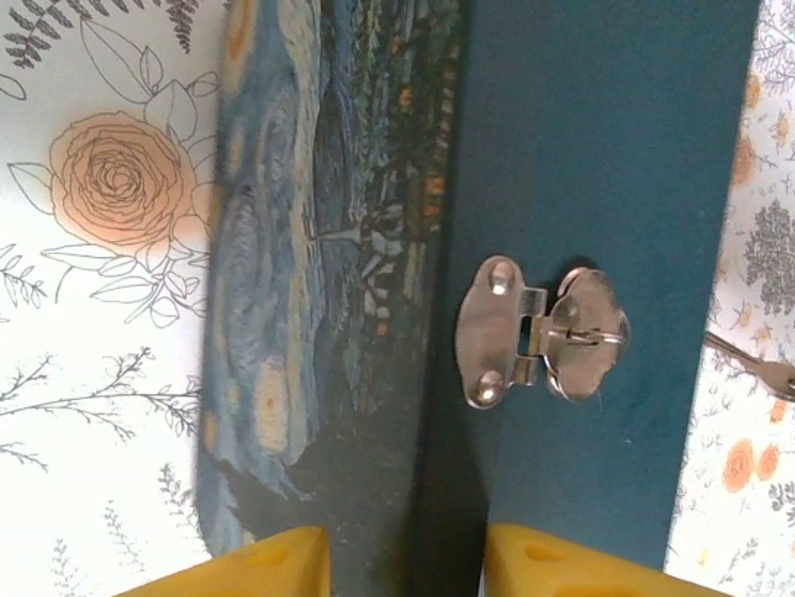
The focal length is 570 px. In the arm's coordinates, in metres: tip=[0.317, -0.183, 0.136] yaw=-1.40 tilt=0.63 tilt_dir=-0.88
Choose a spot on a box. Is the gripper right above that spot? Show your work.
Box: pixel (595, 167)
Spot straight below the gripper: (406, 550)
Gap right in the image ≈ 0.038 m
Gap up in the image ≈ 0.062 m
Image right, in the arm's axes = (cos(yaw), sin(yaw)) = (cos(-1.40), sin(-1.40)) = (0.170, -0.985)
Image up, in the arm's axes = (-sin(yaw), cos(yaw)) = (0.985, 0.170)
Move = gap right × image right + gap up × image up = 0.038 × (0.170, -0.985) + 0.062 × (0.985, 0.170) = (0.068, -0.027) m
Goal = tip + move = (0.317, -0.183) + (0.068, -0.027) = (0.385, -0.210) m
Distance to move = √(0.068² + (-0.027)²) = 0.073 m
Lined up (within 0.02 m)? 0.073 ≥ 0.02, so no
